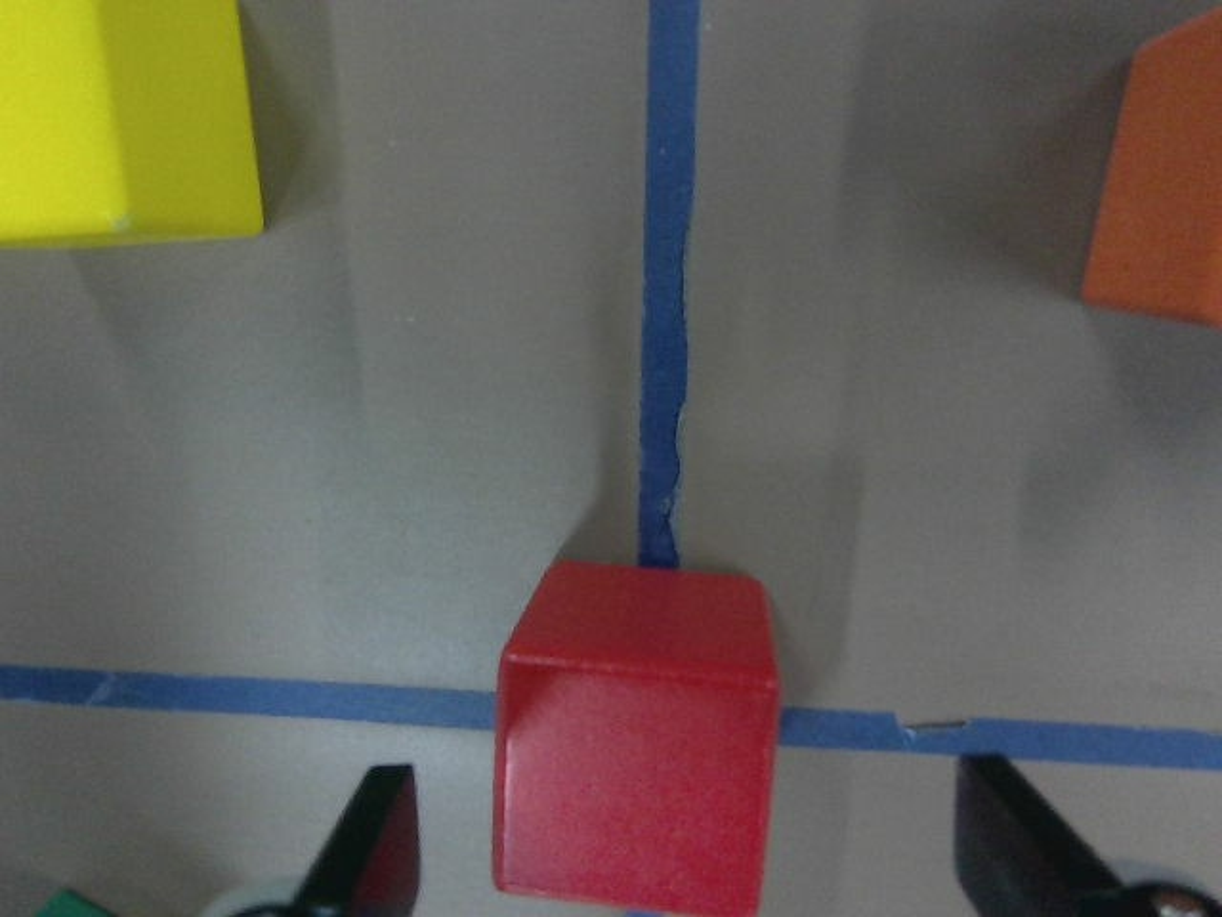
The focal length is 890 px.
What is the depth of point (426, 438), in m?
0.198
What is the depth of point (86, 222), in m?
0.144
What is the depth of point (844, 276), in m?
0.181
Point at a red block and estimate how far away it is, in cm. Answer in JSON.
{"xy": [638, 696], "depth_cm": 15.4}
